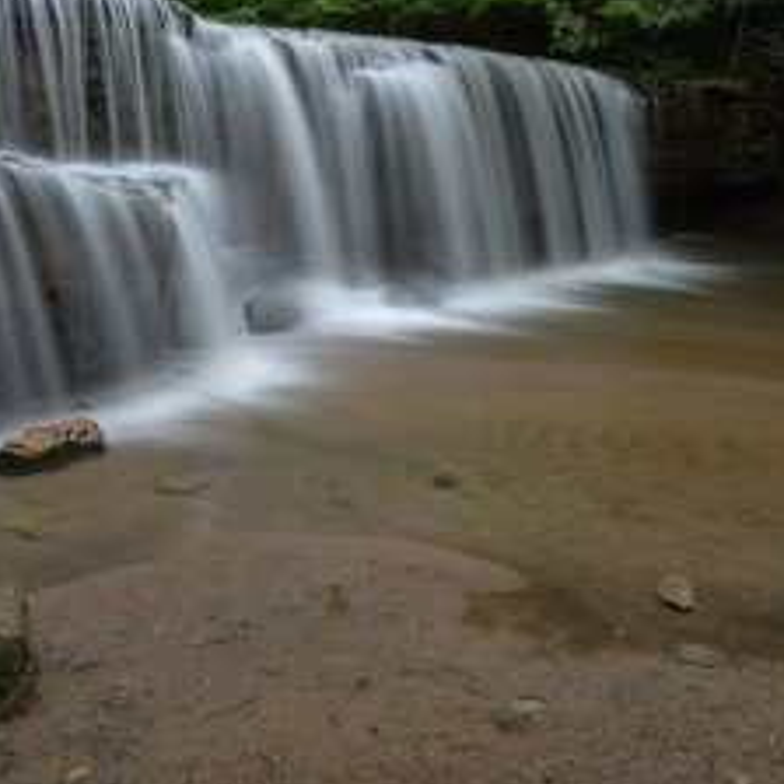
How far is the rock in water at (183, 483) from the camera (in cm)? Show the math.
Edges: (156, 486), (210, 482)
True size ~ 25.7 cm
Size in pixels = sqrt((210 - 156)**2 + (486 - 482)**2) = 54 px
Focal length ~ 960 px
Depth = focal length * true size / size in pixels = 960 * 25.7 / 54 = 456.9 cm
